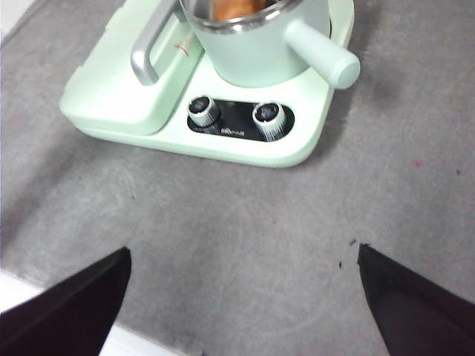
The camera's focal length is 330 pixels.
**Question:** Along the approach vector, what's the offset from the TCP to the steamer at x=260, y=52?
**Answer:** around 10.5 in

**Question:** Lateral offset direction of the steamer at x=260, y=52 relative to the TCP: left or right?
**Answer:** right

